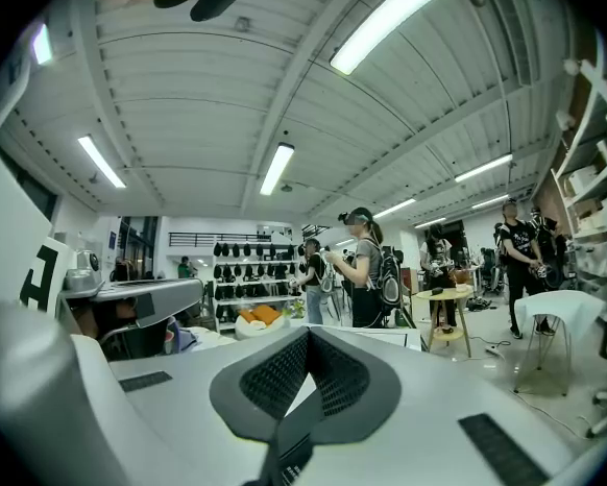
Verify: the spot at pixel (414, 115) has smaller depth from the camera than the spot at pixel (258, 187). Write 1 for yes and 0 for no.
1
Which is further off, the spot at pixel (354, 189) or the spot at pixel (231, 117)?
The spot at pixel (354, 189)
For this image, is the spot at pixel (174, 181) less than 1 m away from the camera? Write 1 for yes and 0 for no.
0
